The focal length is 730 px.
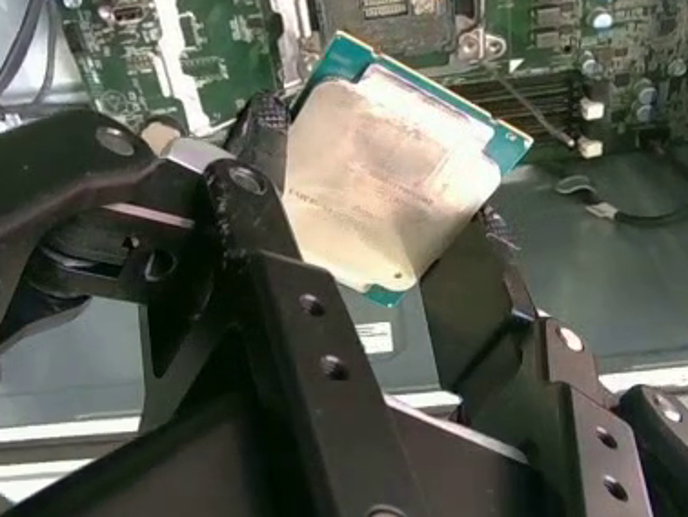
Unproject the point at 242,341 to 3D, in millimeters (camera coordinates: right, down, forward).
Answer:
(-12, 10, 87)

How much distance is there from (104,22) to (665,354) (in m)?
0.26

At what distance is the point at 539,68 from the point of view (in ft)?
1.07

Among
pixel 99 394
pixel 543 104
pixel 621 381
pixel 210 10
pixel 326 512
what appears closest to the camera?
pixel 326 512

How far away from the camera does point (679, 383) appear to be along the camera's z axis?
239mm

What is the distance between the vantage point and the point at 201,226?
108 millimetres

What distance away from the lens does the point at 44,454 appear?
259 millimetres

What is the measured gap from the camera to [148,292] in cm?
10.7

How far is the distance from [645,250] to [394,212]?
0.632ft

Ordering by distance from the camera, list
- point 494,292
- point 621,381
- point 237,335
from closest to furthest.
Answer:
point 237,335 → point 494,292 → point 621,381

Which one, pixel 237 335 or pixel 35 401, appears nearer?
pixel 237 335

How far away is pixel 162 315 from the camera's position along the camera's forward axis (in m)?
0.11

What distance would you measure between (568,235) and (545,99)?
0.07 metres

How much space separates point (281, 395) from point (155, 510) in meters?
0.02

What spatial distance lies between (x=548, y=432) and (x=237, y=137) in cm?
7.8

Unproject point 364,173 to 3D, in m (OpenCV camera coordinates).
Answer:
(0.004, -0.017, 0.142)

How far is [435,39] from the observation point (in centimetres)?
31.5

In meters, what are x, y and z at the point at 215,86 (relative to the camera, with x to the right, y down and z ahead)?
(-0.060, -0.080, 0.332)

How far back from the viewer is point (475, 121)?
0.454 feet

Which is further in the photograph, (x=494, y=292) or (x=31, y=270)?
(x=494, y=292)

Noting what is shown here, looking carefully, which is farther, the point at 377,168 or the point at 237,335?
the point at 377,168

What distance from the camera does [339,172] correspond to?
0.465ft
